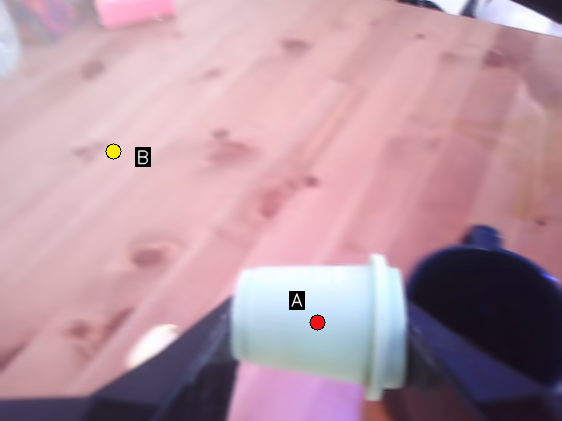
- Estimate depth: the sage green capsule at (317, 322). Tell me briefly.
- That's 4.4 inches.
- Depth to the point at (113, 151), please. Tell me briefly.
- It's about 17.0 inches away.
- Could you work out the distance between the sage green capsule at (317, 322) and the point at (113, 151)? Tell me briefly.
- It's about 14.5 inches.
